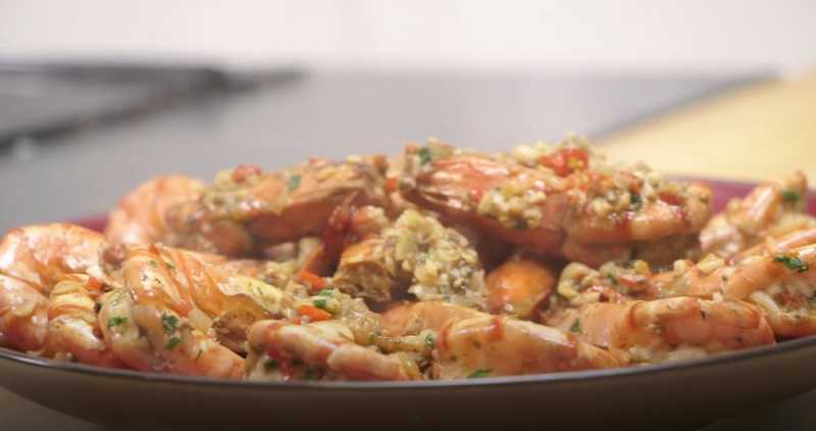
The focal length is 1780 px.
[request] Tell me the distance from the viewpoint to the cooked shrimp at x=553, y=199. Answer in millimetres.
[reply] Approx. 580 mm.
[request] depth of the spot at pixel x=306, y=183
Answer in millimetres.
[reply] Approx. 605 mm.
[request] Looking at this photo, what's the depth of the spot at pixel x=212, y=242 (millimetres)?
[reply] Approx. 613 mm.
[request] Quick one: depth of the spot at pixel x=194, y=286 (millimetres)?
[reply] Approx. 530 mm.
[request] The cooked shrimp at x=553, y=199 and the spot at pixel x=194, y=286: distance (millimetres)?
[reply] Approx. 124 mm.
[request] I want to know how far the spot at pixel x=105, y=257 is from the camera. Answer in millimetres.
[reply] Approx. 591 mm.
